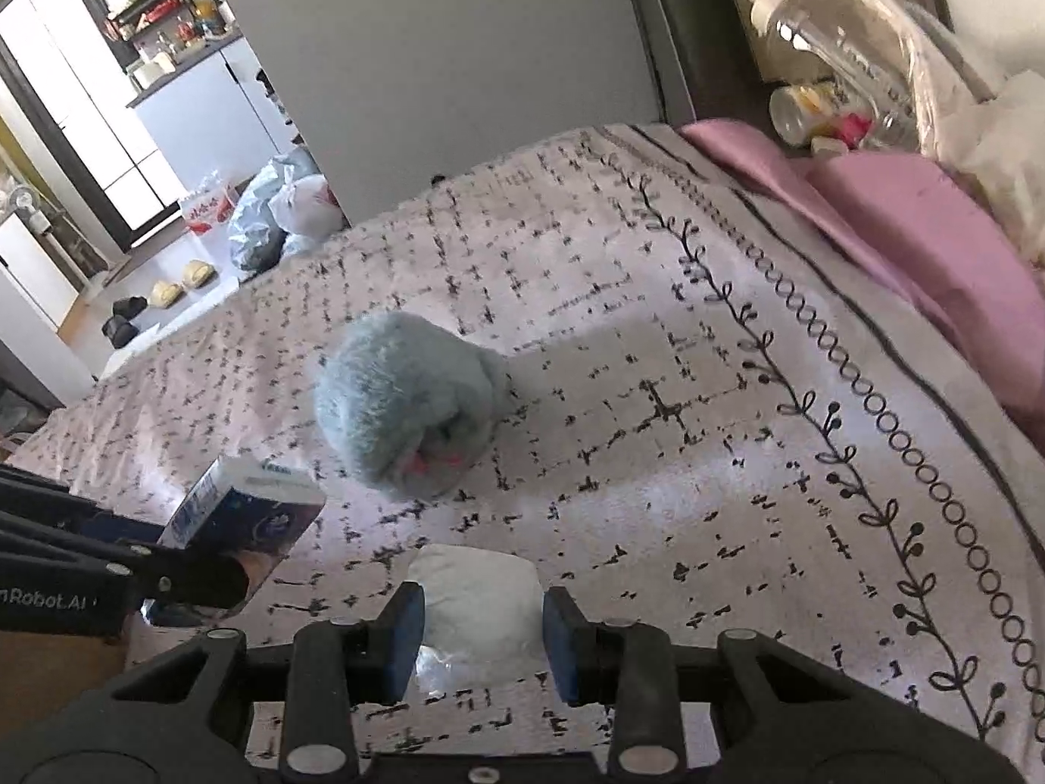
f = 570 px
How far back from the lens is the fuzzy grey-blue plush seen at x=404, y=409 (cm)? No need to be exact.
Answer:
25
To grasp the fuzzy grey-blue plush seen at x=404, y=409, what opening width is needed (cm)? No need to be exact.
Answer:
9
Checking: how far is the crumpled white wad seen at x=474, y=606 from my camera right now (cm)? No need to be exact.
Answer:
14
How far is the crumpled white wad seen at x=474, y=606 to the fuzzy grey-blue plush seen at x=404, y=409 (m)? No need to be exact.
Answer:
0.13
